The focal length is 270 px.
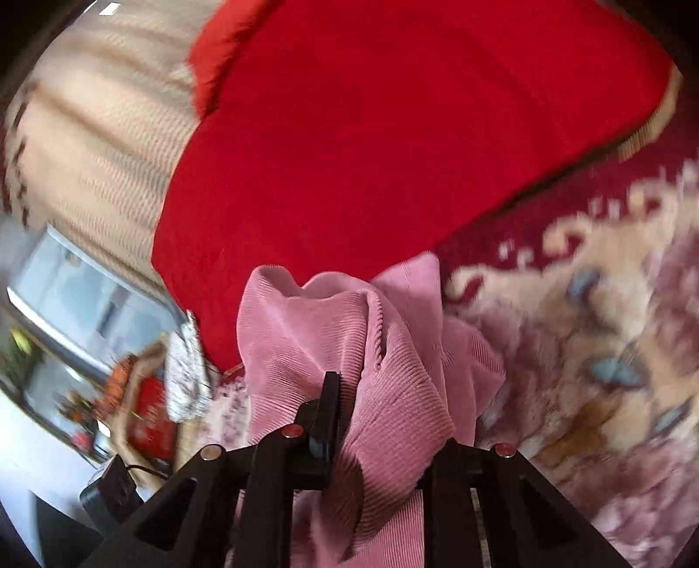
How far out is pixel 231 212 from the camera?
0.494 meters

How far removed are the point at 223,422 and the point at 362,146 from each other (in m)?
0.649

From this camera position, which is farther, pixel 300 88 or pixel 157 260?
pixel 157 260

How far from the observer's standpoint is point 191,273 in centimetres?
67.3

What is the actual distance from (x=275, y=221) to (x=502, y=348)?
412mm

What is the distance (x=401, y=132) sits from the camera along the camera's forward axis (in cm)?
28.1

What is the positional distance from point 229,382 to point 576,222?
791 millimetres

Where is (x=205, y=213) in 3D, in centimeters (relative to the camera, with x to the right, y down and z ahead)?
(-34.9, -22.2, 53.4)

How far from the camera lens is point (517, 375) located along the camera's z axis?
16.2cm

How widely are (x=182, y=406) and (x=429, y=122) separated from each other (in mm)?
953

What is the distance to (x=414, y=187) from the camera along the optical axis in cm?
30.8

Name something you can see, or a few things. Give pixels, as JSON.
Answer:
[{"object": "pink garment", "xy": [332, 332]}]

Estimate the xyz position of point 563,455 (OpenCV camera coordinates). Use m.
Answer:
(0.127, 0.090, 0.107)

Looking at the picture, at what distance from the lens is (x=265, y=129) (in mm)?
370

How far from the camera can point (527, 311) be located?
0.181m

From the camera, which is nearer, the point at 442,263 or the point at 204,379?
the point at 442,263

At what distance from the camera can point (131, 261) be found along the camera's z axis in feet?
3.311

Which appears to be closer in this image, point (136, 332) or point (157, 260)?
point (157, 260)
